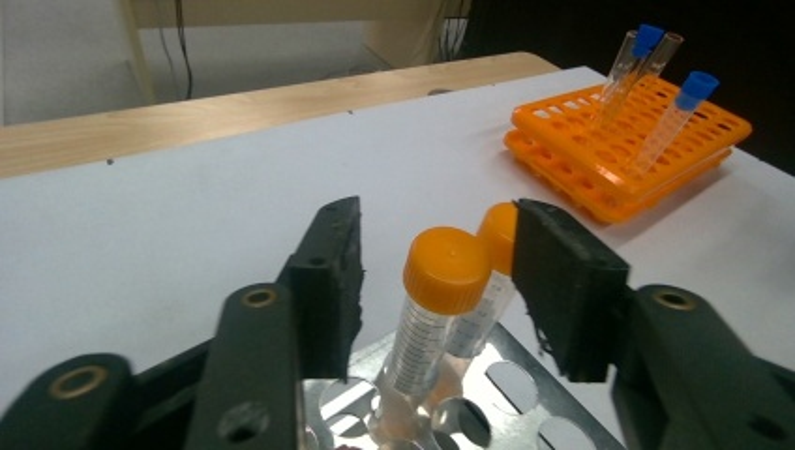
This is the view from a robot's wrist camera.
[request] Looking at this image, is the blue cap at (700, 85) placed to the right or the left of the orange rack at (578, 154)?
[reply] right
[request] The blue cap at (700, 85): which way does the orange cap at (449, 265) have to move to get there, right or left?
[reply] right
[request] Up or down in the image: which way must the orange rack at (578, 154) move to reach the blue cap at (700, 85)?
[reply] up
[request] Is the blue cap at (700, 85) farther from the camera than the orange cap at (449, 265)? Answer farther if so, closer if not.
[reply] farther
[request] To get to the orange cap at (449, 265), what vertical direction in the photo does the orange rack at (578, 154) need to move in?
[reply] down
[request] Is the orange cap at (449, 265) too wide to fit between gripper fingers that open to 0.83 cm? Return a boolean.
[reply] true
[request] In camera depth, does carrying the orange rack at (578, 154) to the orange cap at (449, 265) take it farther from the lens or closer to the lens?
[reply] closer
